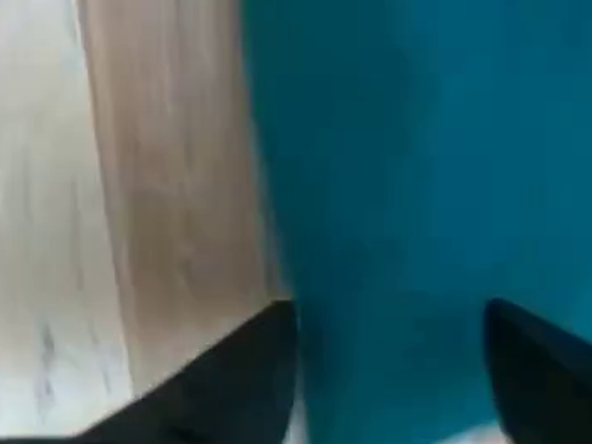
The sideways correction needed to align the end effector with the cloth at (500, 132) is 0.025 m to the right.
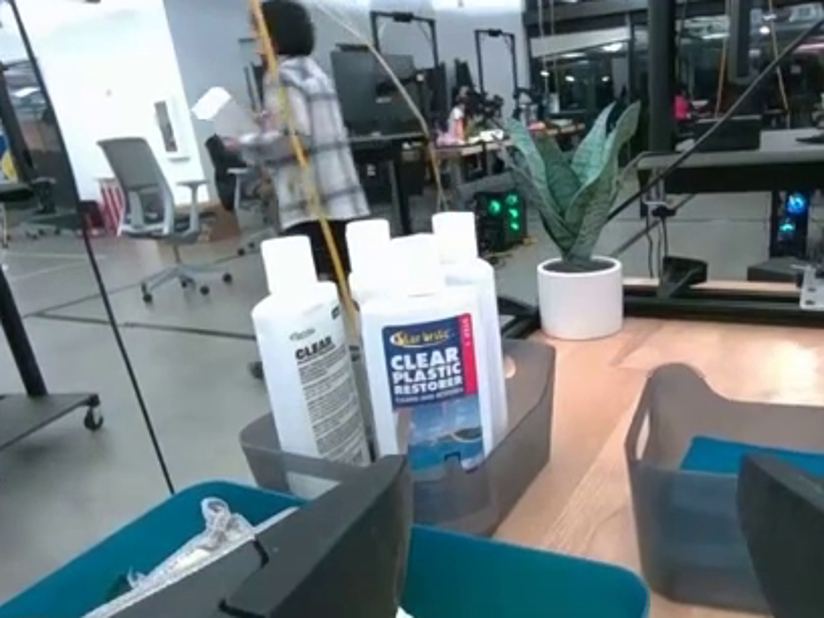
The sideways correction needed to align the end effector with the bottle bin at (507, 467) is 0.013 m to the left.
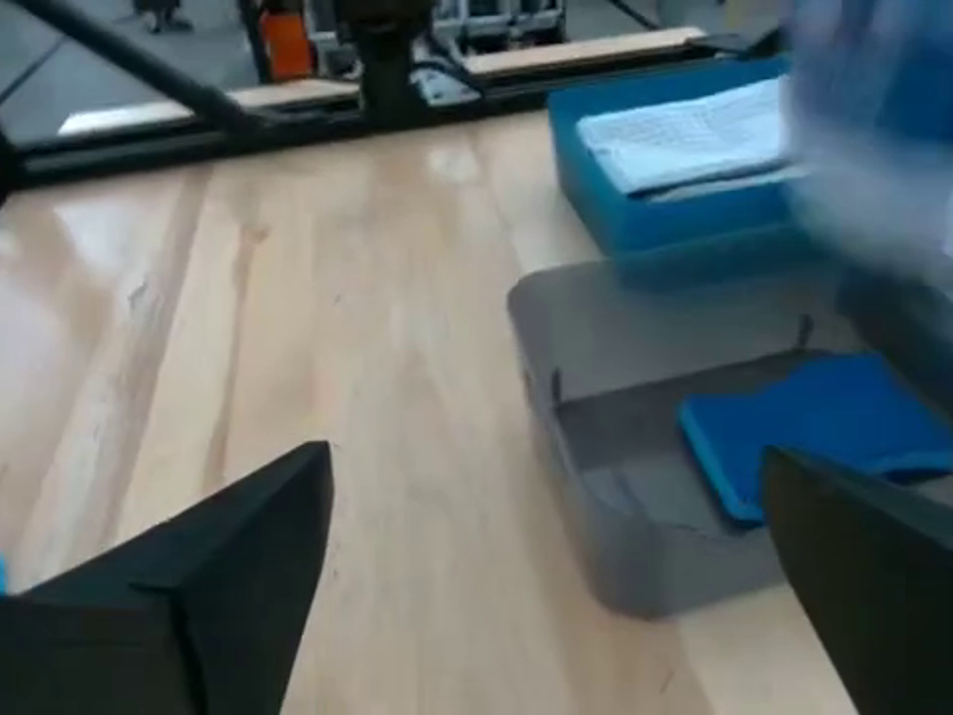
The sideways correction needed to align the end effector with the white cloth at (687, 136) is 0.121 m to the right.
